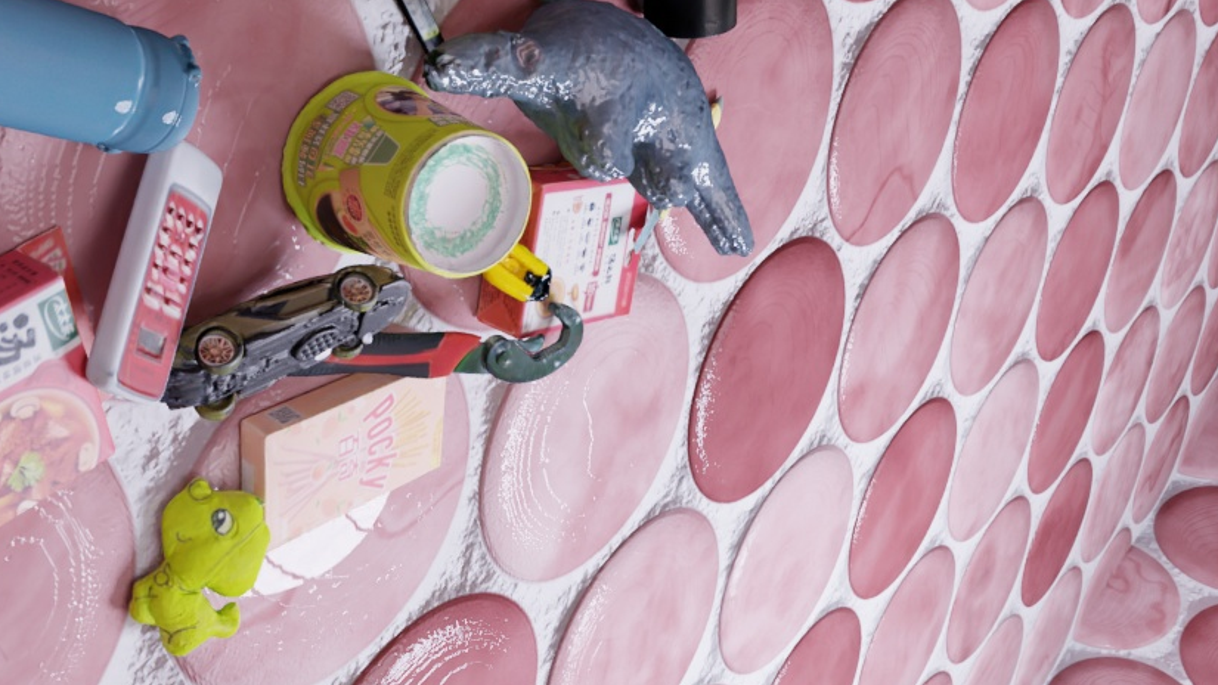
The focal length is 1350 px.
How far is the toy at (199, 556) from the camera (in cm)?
80.5
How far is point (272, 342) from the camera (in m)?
0.746
